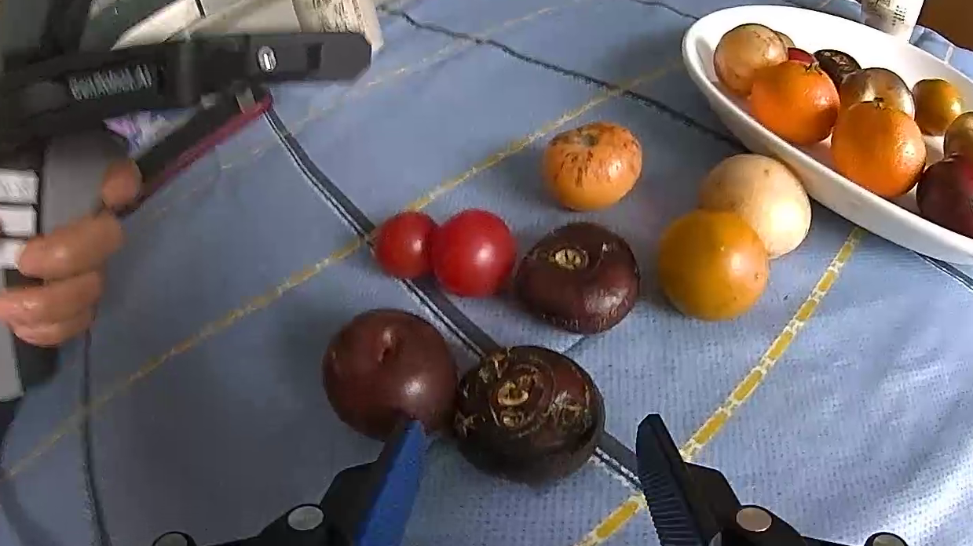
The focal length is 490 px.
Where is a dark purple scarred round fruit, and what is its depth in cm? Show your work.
Position in the image: (527, 407)
Edges: (458, 395), (601, 433)
Size in pixels = sqrt((601 - 458)^2 + (433 - 395)^2) = 148 px
Real size ≈ 4.2 cm
Distance from the camera = focal length * real size / size in pixels = 490 * 4.2 / 148 = 13.9 cm
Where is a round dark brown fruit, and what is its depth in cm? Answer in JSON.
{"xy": [387, 365], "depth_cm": 12.7}
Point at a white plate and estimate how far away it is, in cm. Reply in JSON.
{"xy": [884, 220], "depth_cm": 14.6}
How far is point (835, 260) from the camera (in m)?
0.175
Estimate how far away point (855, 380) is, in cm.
14.2
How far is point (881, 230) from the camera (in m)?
0.156
